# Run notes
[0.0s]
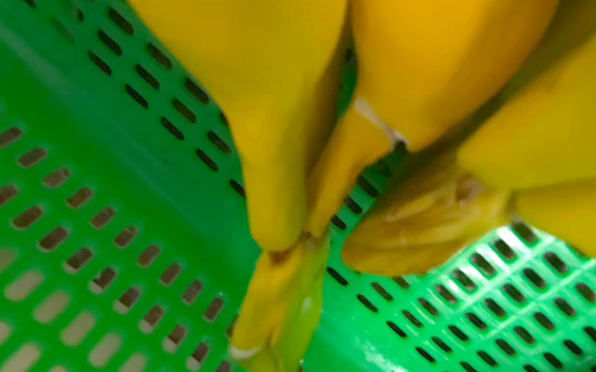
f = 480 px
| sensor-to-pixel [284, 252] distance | 95 mm. |
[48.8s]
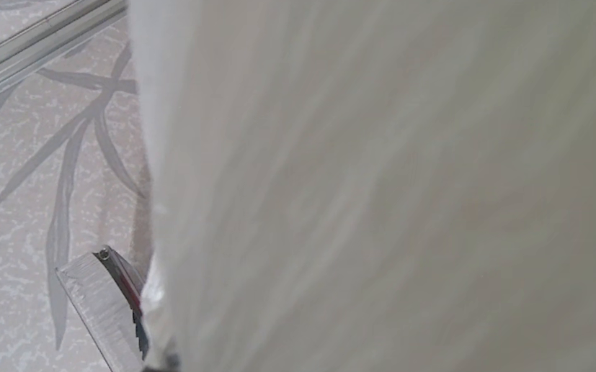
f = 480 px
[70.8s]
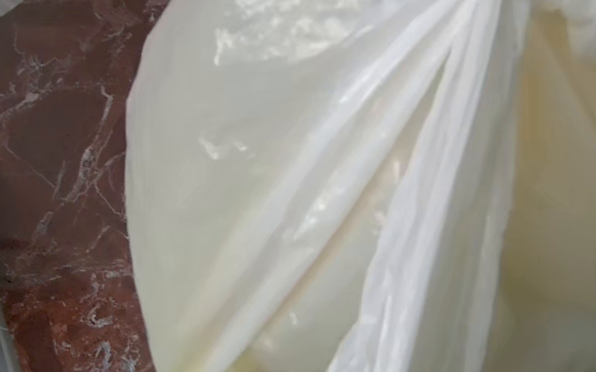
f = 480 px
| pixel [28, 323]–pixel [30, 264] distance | 40 mm. |
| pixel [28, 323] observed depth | 321 mm. |
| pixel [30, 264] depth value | 343 mm. |
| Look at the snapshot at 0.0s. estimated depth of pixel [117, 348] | 117 mm. |
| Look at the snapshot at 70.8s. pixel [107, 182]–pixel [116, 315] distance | 95 mm. |
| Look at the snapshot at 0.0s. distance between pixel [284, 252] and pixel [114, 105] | 71 mm. |
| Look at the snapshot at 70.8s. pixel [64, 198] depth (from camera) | 362 mm. |
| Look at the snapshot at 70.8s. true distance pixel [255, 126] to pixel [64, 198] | 308 mm. |
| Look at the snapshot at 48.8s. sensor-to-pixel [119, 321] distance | 584 mm. |
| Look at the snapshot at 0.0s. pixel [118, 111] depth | 138 mm. |
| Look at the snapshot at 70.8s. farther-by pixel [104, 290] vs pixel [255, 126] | 218 mm. |
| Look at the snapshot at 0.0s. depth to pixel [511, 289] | 125 mm. |
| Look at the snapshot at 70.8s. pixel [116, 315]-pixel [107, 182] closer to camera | Pixel [116, 315]. |
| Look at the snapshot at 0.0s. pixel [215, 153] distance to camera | 134 mm. |
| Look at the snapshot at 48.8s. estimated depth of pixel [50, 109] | 701 mm. |
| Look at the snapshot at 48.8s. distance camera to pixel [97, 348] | 619 mm. |
